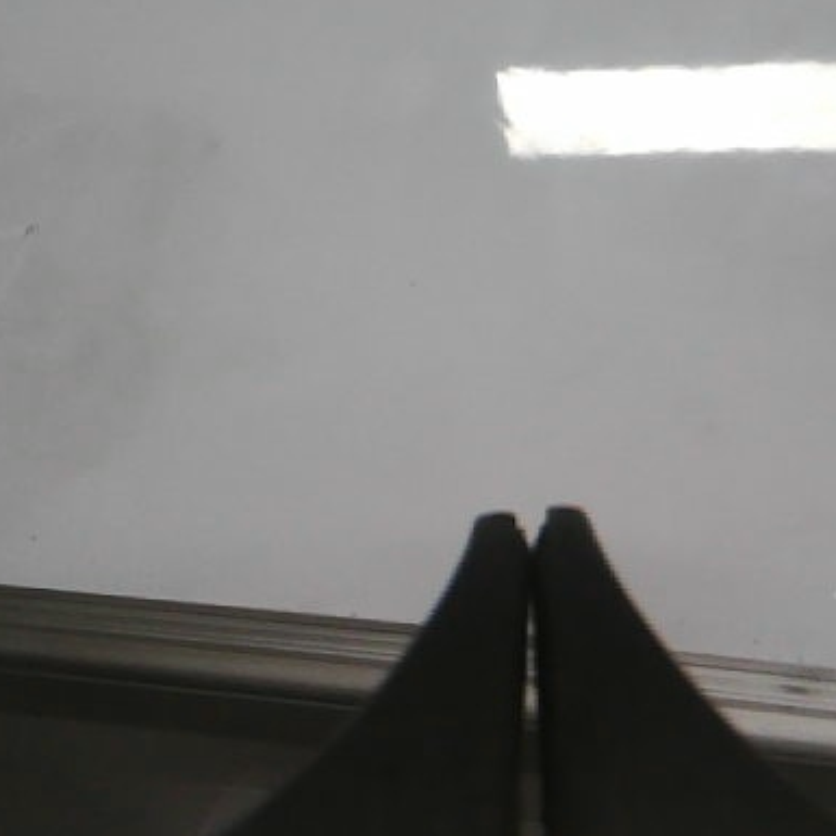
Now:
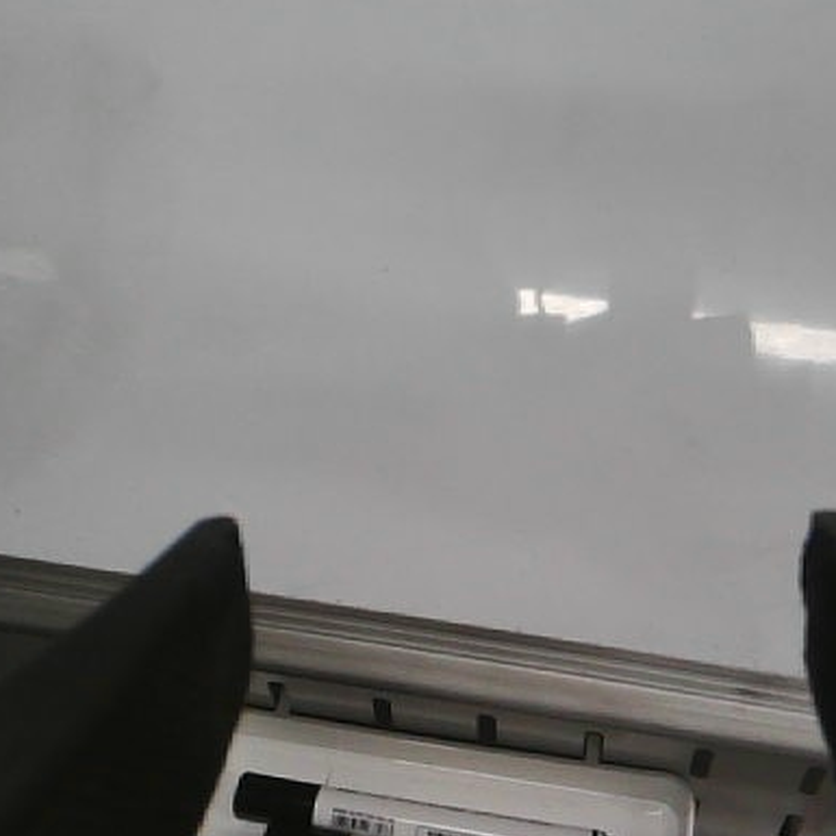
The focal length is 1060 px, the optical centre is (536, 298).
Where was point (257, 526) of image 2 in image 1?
[271, 540]
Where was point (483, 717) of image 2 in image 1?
hidden
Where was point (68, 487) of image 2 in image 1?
[86, 511]
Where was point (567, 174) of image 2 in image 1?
[575, 194]
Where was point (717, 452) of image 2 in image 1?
[731, 436]
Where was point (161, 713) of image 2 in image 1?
on the gripper
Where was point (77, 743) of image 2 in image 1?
on the gripper
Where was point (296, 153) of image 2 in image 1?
[333, 192]
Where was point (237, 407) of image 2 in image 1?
[261, 420]
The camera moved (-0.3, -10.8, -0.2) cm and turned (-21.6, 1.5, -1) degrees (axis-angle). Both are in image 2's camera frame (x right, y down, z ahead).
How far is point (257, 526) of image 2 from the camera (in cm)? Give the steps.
In image 1: (271, 540)
Lens distortion: small
Corrected for the turn = (271, 540) rotated by (21.6, -1.5, 1) degrees = (244, 130)
Parallax in y = 130 - 526 = -396 px
Pixels from centre = 130 - 298 = -168 px
Depth = (focal length * move down - pixels from centre * move ahead) / parallax = (1060 * (-10.8) - (-168) * (-0.2)) / (-396) = (-11448 - 33.6) / (-396) = -11481.6 / (-396) = 29.0 cm
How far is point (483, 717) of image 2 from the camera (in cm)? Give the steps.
In image 1: hidden, so can't triangulate
Estimated depth: about 28.9 cm
